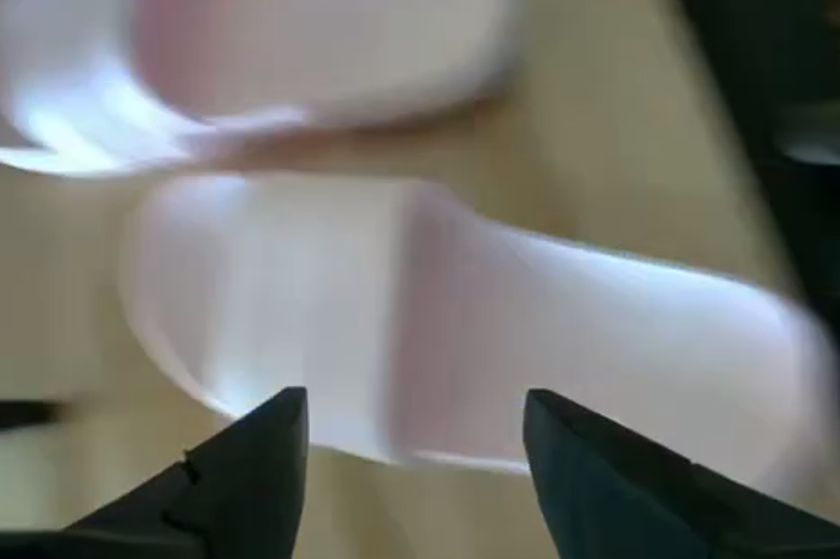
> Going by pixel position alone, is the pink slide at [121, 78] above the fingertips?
Yes.
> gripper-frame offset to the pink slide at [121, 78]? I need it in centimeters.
Shift 12.2 cm to the left, 6.5 cm up and 18.7 cm forward.
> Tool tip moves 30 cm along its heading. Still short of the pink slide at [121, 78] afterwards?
no
